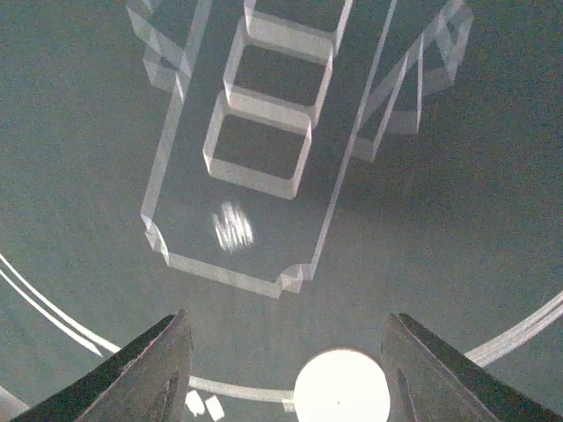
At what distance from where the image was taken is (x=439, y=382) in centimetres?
6.3

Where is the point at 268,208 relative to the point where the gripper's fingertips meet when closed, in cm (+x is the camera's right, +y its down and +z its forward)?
(-0.7, -3.5, 7.4)

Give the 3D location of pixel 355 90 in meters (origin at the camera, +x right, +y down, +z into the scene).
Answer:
(0.037, -0.058, 0.165)

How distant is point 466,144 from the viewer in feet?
0.54

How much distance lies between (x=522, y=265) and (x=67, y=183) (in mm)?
231

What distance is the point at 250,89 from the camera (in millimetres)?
166

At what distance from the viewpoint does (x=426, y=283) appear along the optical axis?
17.1cm

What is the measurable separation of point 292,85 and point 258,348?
0.13 m

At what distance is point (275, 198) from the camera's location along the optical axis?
0.17 metres

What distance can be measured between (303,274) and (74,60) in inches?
6.06

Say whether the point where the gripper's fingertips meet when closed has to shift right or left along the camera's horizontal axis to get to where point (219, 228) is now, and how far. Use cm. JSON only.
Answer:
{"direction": "left", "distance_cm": 3.2}

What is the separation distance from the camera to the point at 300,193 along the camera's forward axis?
0.17 m

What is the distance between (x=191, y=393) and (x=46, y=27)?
196 mm

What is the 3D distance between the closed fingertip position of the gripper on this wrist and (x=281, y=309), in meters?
0.08

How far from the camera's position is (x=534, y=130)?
165 millimetres

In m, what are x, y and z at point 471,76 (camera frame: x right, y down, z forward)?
(0.093, -0.065, 0.164)

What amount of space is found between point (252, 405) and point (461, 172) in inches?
6.20

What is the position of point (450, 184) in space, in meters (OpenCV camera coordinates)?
(0.084, -0.014, 0.167)

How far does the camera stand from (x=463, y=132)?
0.17 meters

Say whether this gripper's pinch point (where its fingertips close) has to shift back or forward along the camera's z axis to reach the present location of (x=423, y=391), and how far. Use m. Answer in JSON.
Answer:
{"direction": "back", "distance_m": 0.023}

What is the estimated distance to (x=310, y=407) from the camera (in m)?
0.18

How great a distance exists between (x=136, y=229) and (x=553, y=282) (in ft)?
0.69
